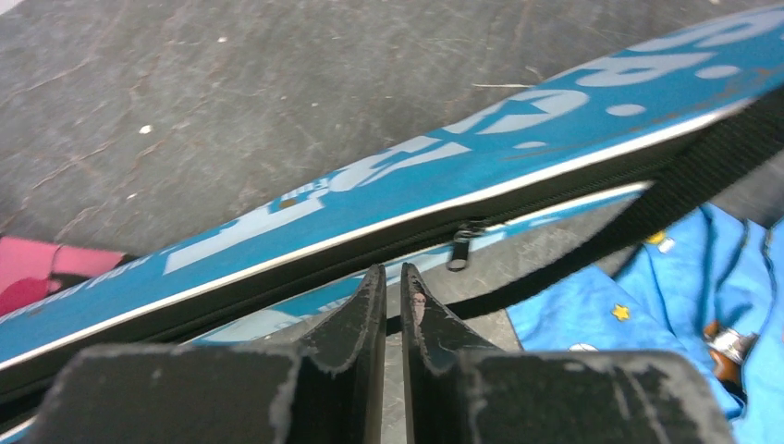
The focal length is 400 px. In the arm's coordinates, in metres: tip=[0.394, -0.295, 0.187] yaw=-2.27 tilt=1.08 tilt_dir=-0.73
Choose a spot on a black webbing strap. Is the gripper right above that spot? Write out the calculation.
Black webbing strap: pixel (741, 148)
Where the gripper would land: (384, 288)
Gap right in the picture ~ 0.137 m
Gap up in the picture ~ 0.047 m
Picture right, in the arm's axes = (cos(yaw), sin(yaw)) = (cos(-2.27), sin(-2.27)) = (-0.644, -0.765)
Picture up, in the arm's axes = (-sin(yaw), cos(yaw)) = (0.765, -0.644)
Move = gap right * picture right + gap up * picture up = 0.137 * (-0.644, -0.765) + 0.047 * (0.765, -0.644) = (-0.052, -0.135) m
Target = tip + move = (0.394, -0.295) + (-0.052, -0.135) = (0.342, -0.430) m
Distance to move = sqrt((-0.052)**2 + (-0.135)**2) = 0.145 m
Lined up (within 0.02 m)? 0.145 >= 0.02, so no
